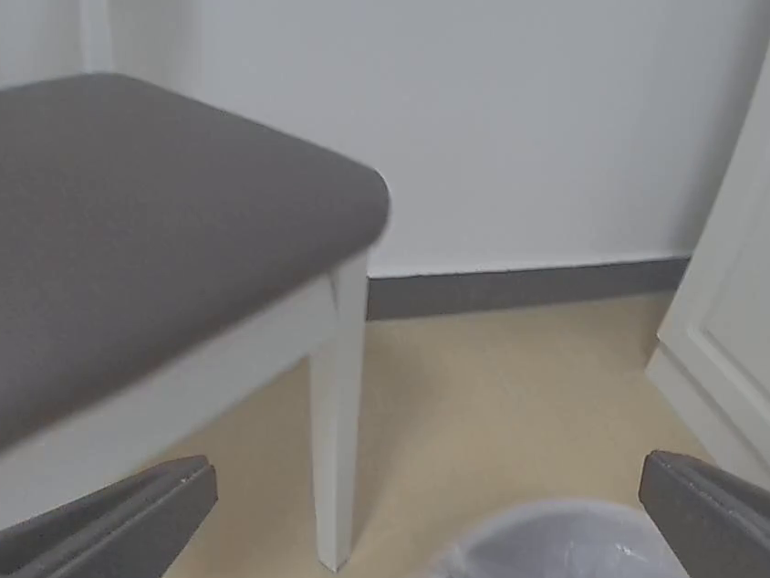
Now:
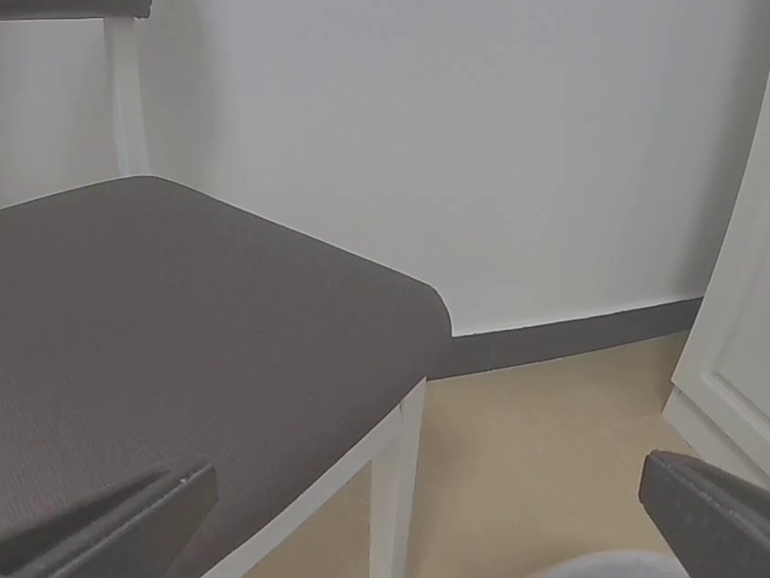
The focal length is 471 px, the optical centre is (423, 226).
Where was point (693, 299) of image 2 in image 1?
[682, 257]
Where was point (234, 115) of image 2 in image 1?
[210, 23]
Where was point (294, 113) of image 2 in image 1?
[272, 24]
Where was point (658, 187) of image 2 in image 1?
[655, 134]
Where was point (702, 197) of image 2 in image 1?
[701, 151]
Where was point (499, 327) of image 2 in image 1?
[480, 267]
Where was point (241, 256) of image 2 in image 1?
[176, 132]
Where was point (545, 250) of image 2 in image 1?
[532, 189]
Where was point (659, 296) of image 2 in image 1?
[647, 251]
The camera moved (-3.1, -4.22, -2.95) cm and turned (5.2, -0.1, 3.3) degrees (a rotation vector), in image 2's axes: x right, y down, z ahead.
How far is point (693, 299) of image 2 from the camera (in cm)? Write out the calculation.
Same point in image 1: (682, 257)
Lens distortion: too large to triangulate
Depth ≈ 97.7 cm
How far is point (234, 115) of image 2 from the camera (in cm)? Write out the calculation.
Same point in image 1: (210, 23)
Lens distortion: too large to triangulate
Depth ≈ 56.6 cm
